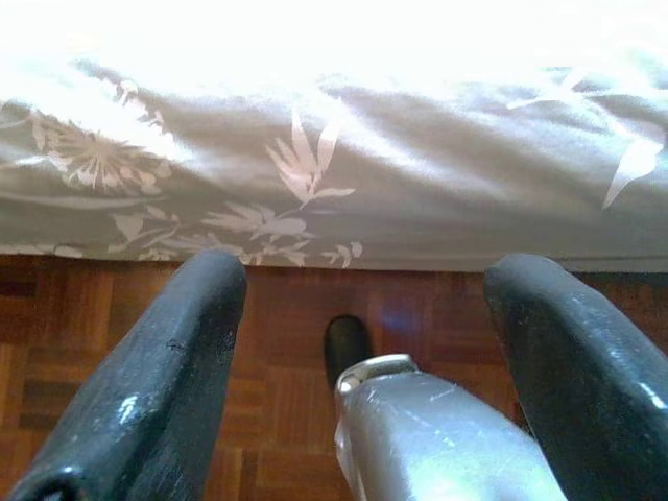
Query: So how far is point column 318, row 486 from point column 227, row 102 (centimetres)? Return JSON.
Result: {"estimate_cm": 60.7}
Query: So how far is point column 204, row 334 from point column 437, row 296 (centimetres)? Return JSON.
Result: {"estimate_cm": 61.9}
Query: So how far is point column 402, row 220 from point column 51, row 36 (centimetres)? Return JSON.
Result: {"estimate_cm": 23.7}
